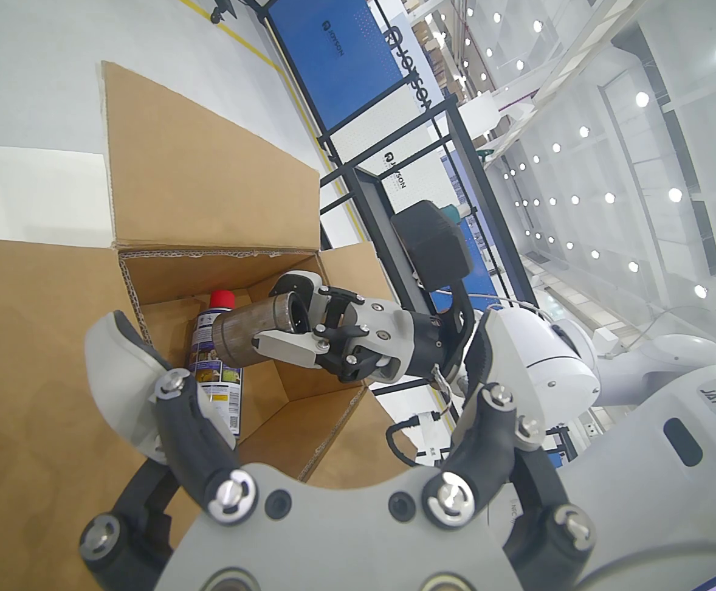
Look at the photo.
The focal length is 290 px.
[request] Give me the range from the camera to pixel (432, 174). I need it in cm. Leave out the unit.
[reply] 271.7
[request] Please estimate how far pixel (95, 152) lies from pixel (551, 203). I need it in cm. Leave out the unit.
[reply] 648.9
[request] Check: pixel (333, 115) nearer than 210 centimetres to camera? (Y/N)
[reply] N
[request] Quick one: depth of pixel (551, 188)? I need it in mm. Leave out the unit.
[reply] 5378
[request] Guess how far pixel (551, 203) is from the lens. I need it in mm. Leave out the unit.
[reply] 5454
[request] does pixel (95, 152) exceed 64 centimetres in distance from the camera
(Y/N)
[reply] Y
